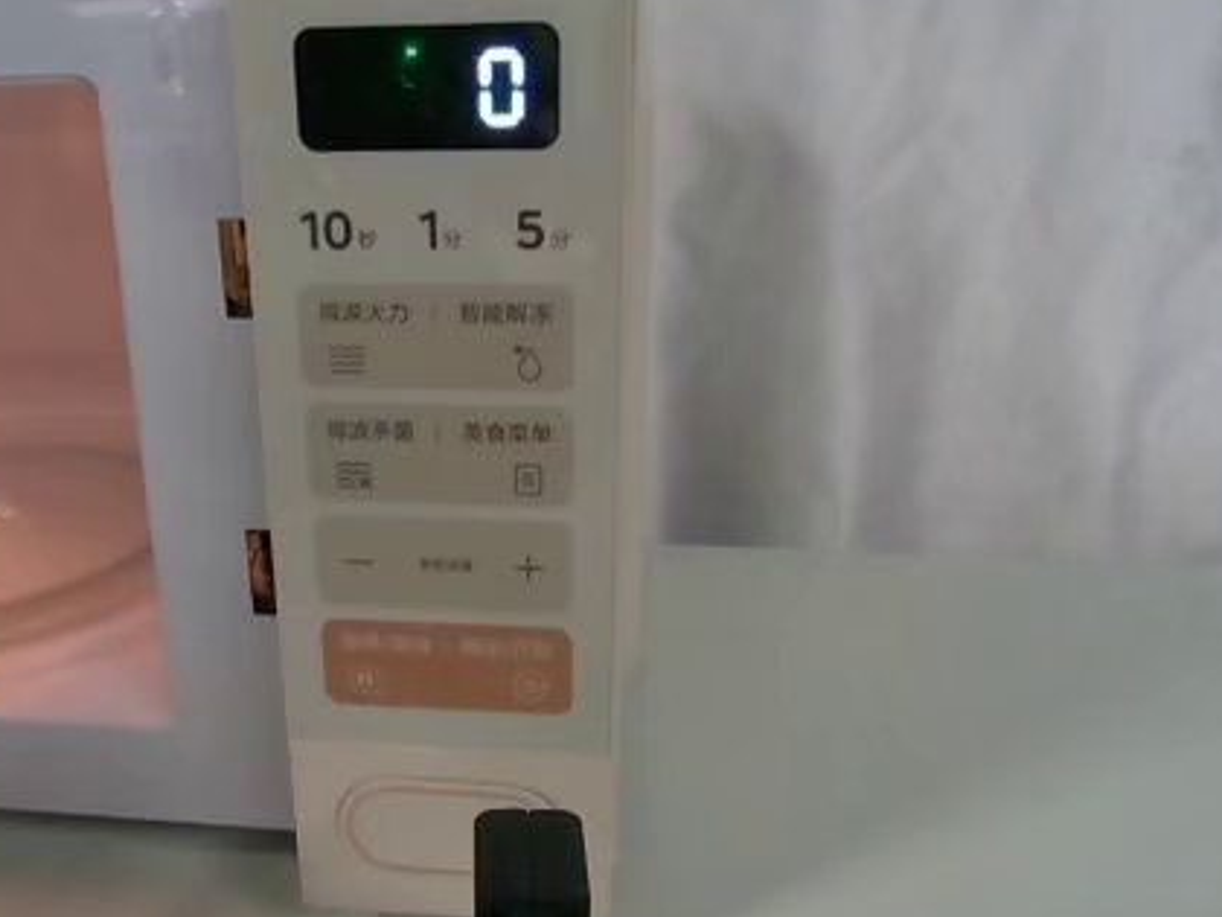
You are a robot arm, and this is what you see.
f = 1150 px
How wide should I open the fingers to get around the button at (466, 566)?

2.1 centimeters

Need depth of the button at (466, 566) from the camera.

25.9 centimeters

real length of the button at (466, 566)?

5.8 centimeters

